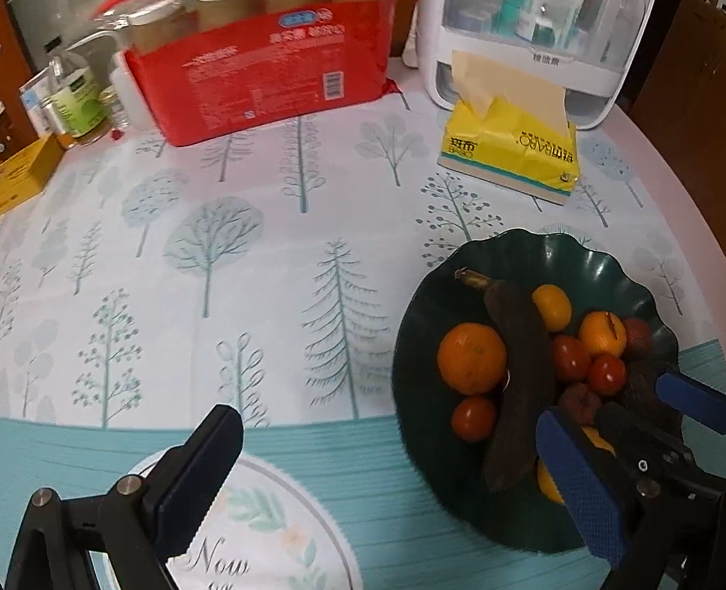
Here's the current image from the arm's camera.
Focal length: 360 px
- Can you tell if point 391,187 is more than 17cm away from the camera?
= yes
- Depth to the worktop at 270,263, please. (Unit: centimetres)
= 28.7
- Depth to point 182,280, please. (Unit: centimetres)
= 28.2
